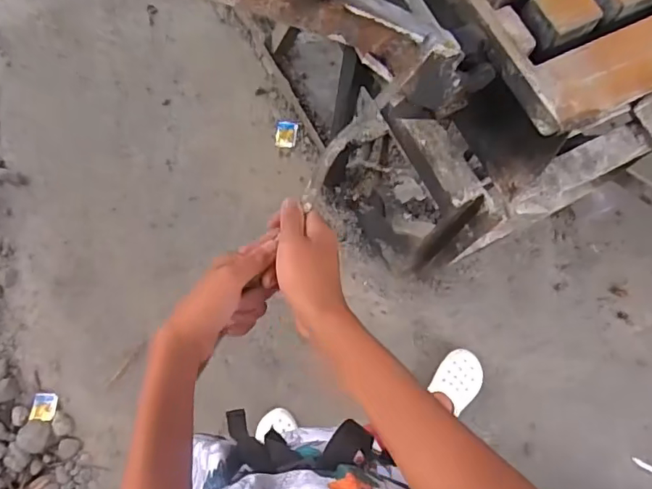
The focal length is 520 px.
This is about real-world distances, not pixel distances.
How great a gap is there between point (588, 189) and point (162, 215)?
1.09m

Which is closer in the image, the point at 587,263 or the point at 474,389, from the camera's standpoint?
the point at 474,389

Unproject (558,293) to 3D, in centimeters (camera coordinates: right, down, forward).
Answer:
(62.0, 13.1, 140.6)

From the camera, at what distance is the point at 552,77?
0.65 meters

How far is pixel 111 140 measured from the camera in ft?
4.74

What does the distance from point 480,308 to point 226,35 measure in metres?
1.06

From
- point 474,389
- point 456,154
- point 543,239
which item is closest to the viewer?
point 456,154

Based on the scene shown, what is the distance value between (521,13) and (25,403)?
1.36 metres

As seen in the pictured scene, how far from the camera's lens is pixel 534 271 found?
1.40 m

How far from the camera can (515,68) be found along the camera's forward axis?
0.63 meters

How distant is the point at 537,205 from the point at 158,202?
0.97 m

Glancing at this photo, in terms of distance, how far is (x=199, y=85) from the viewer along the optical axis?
149.6 centimetres

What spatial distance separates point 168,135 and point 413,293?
80.9 cm

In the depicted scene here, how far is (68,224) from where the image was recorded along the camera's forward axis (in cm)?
138.9

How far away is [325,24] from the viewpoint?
0.40 meters

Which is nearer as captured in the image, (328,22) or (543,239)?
(328,22)

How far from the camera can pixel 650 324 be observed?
1.43 meters

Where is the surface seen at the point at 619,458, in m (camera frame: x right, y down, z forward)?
(0.729, 0.535, 1.317)

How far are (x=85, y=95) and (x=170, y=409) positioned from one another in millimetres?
1361

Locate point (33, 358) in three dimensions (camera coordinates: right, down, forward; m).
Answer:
(-0.762, 0.296, 1.311)

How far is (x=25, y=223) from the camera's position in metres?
1.38

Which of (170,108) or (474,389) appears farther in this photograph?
(170,108)

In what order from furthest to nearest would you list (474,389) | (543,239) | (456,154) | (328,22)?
1. (543,239)
2. (474,389)
3. (456,154)
4. (328,22)
